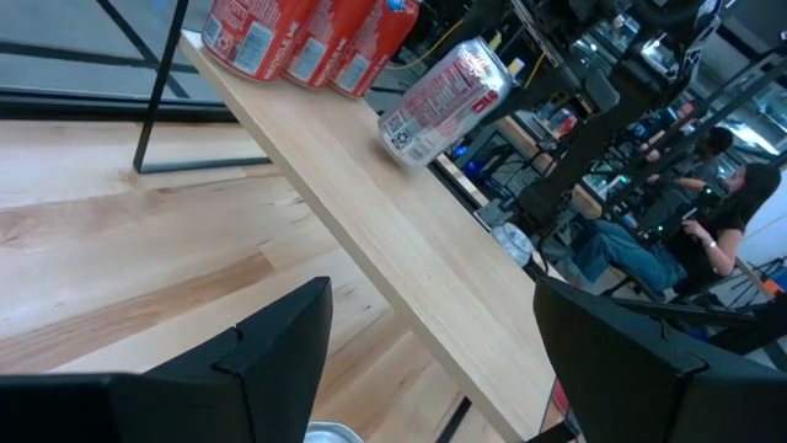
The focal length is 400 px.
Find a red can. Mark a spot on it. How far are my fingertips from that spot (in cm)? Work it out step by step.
Where the fingertips would meet: pixel (434, 291), depth ≈ 11.0 cm
Red can: pixel (252, 30), depth ≈ 29.6 cm
Forward = object depth - fingertip depth = 29.6 - 11.0 = 18.6 cm
Right of the fingertips ≈ -11.8 cm
Down from the fingertips ≈ -16.2 cm
Distance = sqrt(forward^2 + right^2 + down^2) = sqrt(18.6^2 + (-11.8)^2 + (-16.2)^2) = 27.3 cm
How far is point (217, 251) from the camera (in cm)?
39.9
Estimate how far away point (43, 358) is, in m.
0.255
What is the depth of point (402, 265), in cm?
29.8
